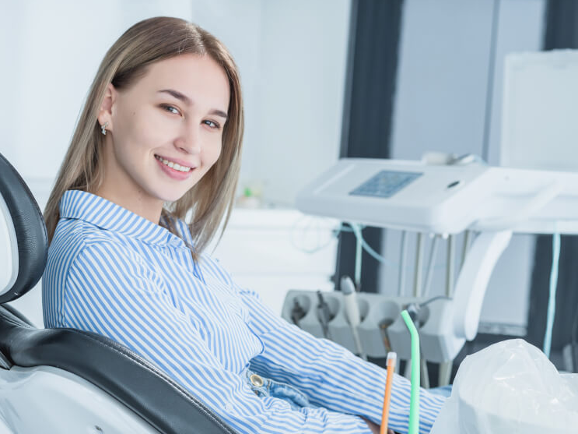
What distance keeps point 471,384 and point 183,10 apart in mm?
2372

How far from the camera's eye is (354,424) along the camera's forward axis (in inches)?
41.8

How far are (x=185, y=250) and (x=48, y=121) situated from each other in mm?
1273

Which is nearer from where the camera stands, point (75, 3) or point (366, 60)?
point (75, 3)

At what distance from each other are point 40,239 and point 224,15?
2.93 meters

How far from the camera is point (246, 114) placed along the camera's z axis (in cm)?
367

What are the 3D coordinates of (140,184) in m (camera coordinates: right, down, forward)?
(-0.25, -0.05, 1.12)

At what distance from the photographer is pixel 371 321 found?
1763 mm

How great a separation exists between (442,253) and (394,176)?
1726 millimetres

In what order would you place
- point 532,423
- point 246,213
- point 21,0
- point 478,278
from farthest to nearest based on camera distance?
point 246,213 > point 21,0 > point 478,278 > point 532,423

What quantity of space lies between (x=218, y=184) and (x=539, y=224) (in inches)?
44.9

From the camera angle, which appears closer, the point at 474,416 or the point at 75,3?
the point at 474,416

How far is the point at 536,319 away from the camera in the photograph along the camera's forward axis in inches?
131

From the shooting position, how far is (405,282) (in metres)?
3.50

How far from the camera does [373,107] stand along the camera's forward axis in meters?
3.40

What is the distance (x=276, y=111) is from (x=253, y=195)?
53 centimetres

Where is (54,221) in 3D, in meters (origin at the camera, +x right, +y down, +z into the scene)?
(-0.40, 0.01, 1.15)

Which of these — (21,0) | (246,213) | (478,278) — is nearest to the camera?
(478,278)

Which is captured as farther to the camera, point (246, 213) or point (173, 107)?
point (246, 213)

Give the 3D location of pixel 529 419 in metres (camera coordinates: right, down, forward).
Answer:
(0.25, 0.21, 0.70)

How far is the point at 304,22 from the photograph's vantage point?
11.9ft

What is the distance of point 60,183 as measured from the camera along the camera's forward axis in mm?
1136

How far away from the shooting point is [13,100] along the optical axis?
6.84 feet
